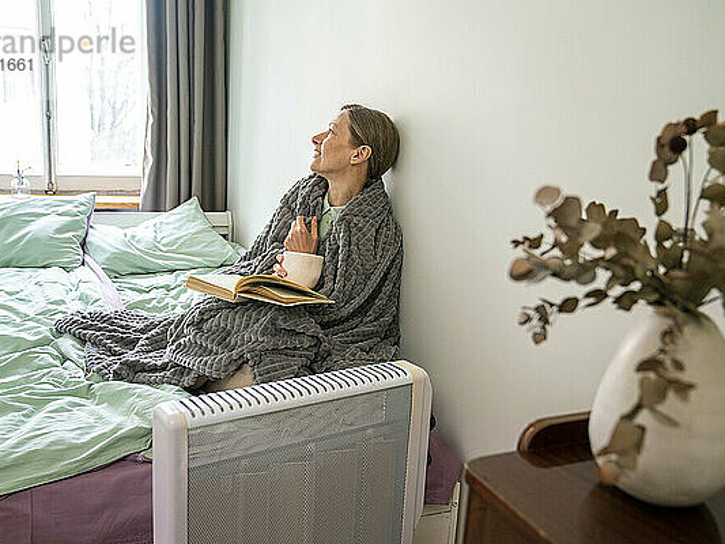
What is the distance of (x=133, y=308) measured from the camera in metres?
2.42

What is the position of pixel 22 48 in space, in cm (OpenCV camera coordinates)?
(-171, -112, 368)

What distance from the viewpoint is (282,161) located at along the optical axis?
2.77m

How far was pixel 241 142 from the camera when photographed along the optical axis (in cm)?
337

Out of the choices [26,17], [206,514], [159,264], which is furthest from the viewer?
[26,17]

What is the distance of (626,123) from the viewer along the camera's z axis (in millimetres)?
1188

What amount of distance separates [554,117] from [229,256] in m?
1.95

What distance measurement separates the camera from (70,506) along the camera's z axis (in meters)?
1.34

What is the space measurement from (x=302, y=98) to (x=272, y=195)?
1.58 ft

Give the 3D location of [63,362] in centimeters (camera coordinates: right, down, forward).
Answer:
(-77, 23, 187)

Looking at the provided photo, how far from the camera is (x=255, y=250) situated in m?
2.06

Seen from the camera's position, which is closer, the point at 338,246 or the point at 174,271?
the point at 338,246

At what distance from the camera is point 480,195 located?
1578mm

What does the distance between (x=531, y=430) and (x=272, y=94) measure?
226 centimetres

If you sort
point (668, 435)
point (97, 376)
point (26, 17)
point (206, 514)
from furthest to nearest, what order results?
point (26, 17) → point (97, 376) → point (206, 514) → point (668, 435)

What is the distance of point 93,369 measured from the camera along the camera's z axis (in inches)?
70.5

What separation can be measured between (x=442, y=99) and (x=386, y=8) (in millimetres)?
401

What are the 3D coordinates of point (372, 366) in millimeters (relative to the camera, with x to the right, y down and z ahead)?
(18, 180, 1408)

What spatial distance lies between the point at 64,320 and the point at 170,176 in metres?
1.57

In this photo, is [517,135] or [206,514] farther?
[517,135]

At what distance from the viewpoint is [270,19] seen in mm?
2908

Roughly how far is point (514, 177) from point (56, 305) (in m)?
1.52
